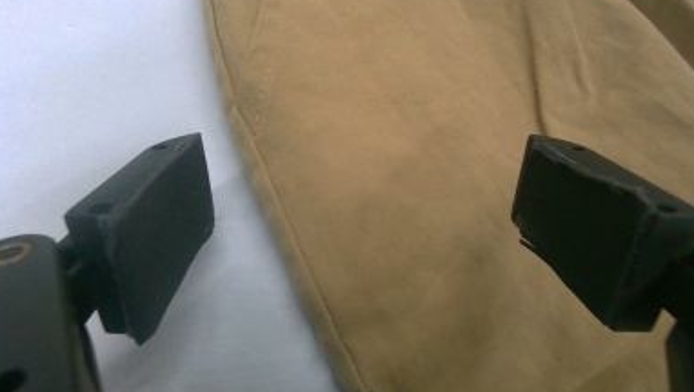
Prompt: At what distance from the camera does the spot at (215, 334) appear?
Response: 9.9 cm

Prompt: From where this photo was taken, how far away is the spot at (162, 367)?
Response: 9.4 cm

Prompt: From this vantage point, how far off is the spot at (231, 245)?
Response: 10.7 cm

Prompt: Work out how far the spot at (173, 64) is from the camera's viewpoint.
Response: 12.2 cm

